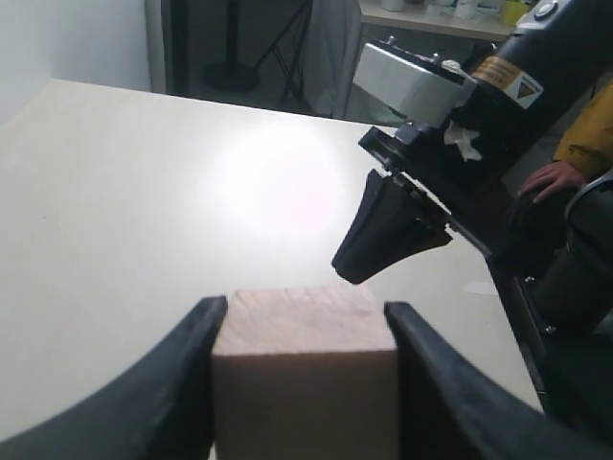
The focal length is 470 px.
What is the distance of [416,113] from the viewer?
0.262m

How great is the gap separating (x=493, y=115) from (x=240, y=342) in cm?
23.0

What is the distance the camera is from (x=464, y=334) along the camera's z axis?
1.697ft

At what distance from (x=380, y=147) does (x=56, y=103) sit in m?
0.659

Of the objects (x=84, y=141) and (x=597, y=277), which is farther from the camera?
(x=84, y=141)

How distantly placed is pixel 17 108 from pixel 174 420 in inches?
32.09

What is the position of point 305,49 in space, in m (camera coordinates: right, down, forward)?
(0.002, -0.821, 2.438)

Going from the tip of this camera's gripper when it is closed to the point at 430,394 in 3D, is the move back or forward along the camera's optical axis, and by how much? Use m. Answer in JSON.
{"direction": "back", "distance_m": 0.037}

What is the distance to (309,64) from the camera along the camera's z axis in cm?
242.4

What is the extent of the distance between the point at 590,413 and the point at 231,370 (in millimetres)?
480

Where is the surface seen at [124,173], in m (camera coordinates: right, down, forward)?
(-0.249, -0.048, 0.657)

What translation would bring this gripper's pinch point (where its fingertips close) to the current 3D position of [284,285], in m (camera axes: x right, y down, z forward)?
(-0.024, 0.055, 0.418)

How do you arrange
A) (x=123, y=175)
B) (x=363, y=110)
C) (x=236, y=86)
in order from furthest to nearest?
(x=236, y=86)
(x=363, y=110)
(x=123, y=175)

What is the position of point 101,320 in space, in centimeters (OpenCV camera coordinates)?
(-20.1, 11.0, 46.9)

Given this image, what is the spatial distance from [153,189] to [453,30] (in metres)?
1.185

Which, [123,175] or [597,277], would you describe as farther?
[123,175]

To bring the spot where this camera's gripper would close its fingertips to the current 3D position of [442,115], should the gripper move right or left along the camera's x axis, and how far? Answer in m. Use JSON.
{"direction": "right", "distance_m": 0.077}

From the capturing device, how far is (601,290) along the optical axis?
1.505 feet

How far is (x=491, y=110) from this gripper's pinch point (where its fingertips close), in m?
0.205

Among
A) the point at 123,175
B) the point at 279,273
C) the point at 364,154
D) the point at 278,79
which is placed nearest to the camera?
the point at 279,273

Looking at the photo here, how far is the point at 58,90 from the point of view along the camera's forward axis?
2.662ft

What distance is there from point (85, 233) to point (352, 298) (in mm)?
519

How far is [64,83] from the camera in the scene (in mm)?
832

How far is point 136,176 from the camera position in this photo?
2.154 feet

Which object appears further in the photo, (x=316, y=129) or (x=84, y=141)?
(x=316, y=129)

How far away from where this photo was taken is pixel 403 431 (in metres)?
0.065

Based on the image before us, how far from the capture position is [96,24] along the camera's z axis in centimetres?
100.4
